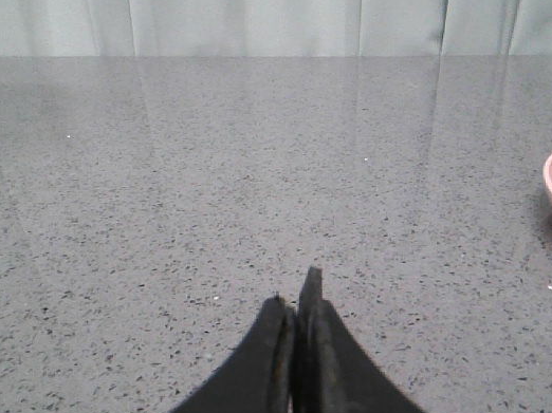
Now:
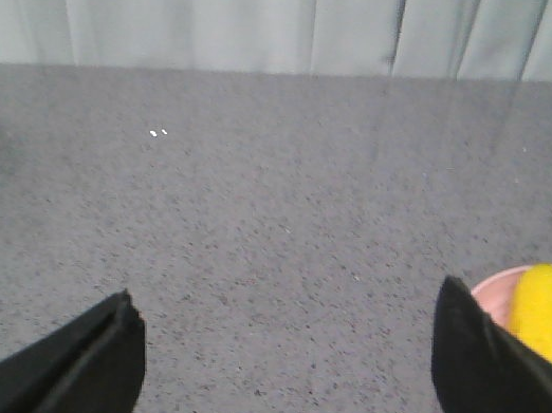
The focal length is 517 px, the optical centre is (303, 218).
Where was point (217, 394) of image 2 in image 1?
[279, 234]
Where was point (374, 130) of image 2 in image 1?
[428, 82]
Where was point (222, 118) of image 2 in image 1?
[274, 79]
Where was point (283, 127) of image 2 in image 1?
[335, 83]
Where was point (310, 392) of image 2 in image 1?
[382, 233]
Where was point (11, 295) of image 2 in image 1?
[66, 174]
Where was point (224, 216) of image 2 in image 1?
[280, 130]
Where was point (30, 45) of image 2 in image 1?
[95, 39]
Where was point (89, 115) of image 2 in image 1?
[147, 80]
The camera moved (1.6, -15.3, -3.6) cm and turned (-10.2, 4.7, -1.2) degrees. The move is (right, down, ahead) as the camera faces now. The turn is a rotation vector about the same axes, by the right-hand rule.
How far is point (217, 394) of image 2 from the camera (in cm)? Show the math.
Match in image 1: (279, 234)
Lens distortion: small
Without the rotation = (279, 234) rotated by (10.2, -4.7, 1.2) degrees = (236, 140)
Parallax in y = 140 − 394 = -254 px
Pixels from centre = 140 − 218 = -78 px
Depth = (focal length × move down − pixels from centre × move ahead) / parallax = (517 × (-15.3) − (-78) × (-3.6)) / (-254) = (-7910.1 − 280.8) / (-254) = -8190.9 / (-254) = 32.2 cm
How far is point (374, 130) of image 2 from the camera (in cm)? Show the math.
Match in image 1: (428, 82)
Lens distortion: small
Without the rotation = (428, 82) rotated by (10.2, -4.7, 1.2) degrees = (394, -17)
Parallax in y = -17 − 130 = -147 px
Pixels from centre = -17 − 218 = -235 px
Depth = (focal length × move down − pixels from centre × move ahead) / parallax = (517 × (-15.3) − (-235) × (-3.6)) / (-147) = (-7910.1 − 846) / (-147) = -8756.1 / (-147) = 59.6 cm
